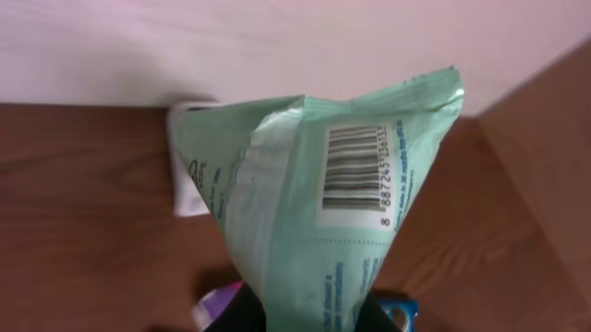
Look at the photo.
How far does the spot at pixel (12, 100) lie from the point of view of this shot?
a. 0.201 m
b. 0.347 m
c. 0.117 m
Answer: b. 0.347 m
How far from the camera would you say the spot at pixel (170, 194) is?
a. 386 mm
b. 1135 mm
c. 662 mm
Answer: a. 386 mm
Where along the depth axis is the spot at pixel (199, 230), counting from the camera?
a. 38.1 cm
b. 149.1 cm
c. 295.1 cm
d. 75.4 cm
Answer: a. 38.1 cm
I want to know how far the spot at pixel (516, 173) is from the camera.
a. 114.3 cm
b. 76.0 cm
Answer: b. 76.0 cm
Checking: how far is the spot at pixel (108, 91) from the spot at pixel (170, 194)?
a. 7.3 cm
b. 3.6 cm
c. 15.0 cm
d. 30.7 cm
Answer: c. 15.0 cm
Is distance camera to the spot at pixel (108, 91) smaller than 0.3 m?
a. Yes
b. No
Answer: b. No
